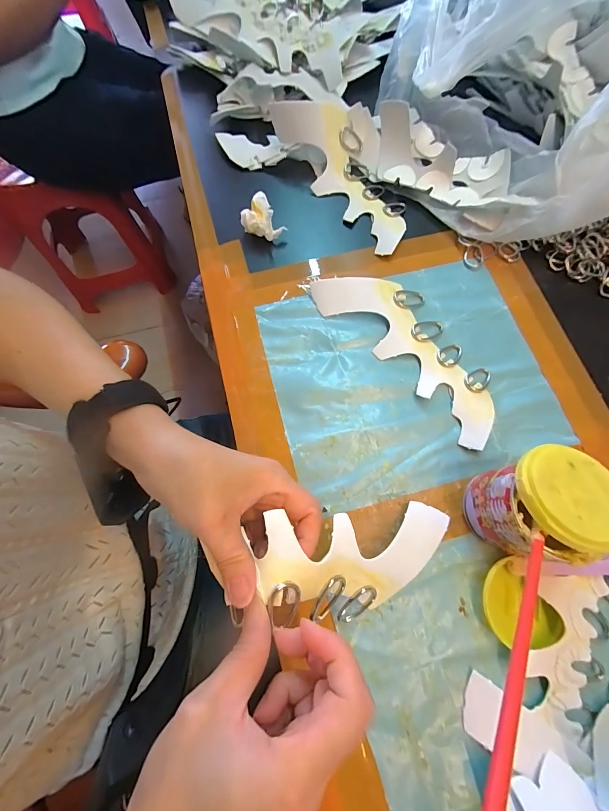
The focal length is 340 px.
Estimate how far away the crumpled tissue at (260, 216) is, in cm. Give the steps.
Edges: (251, 198), (277, 240)
True size ≈ 5.2 cm
Apparent size = √((277 - 251)² + (240 - 198)²) = 49 px
Distance from the camera = focal length × true size / apparent size = 340 × 5.2 / 49 = 36.1 cm
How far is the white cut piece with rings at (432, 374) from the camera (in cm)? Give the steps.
Edges: (312, 280), (486, 443)
True size ≈ 22.6 cm
Apparent size = √((486 - 312)² + (443 - 280)²) = 238 px
Distance from the camera = focal length × true size / apparent size = 340 × 22.6 / 238 = 32.3 cm
